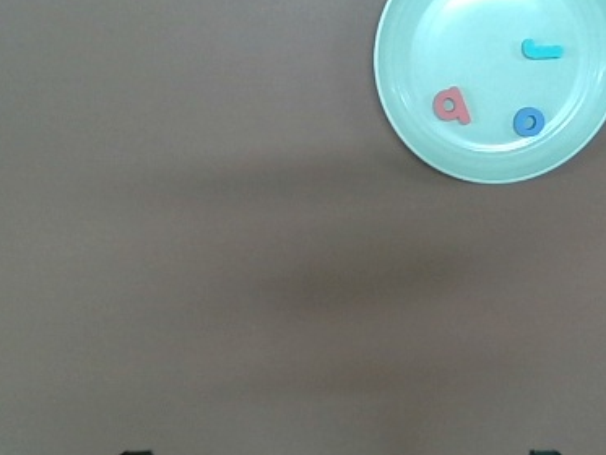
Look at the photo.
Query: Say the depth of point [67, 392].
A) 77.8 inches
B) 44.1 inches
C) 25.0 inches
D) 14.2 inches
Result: C)
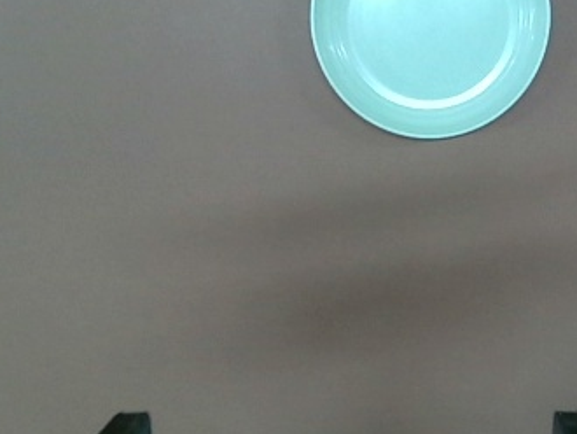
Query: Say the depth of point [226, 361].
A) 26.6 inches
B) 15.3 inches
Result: A)
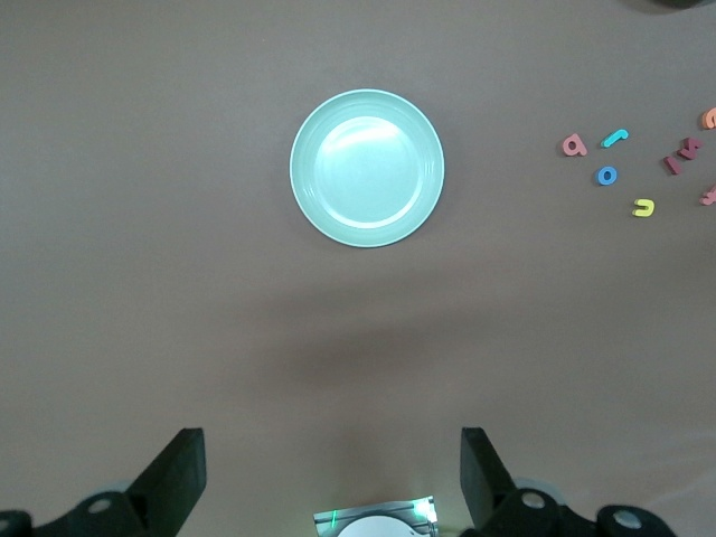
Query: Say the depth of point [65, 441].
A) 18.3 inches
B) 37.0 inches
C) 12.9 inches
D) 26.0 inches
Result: D)
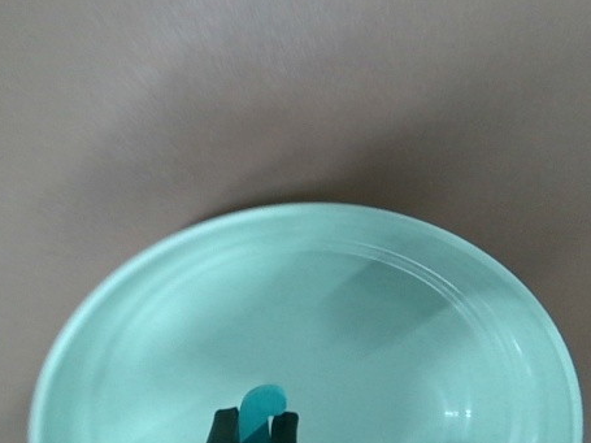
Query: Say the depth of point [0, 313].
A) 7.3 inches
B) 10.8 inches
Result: A)
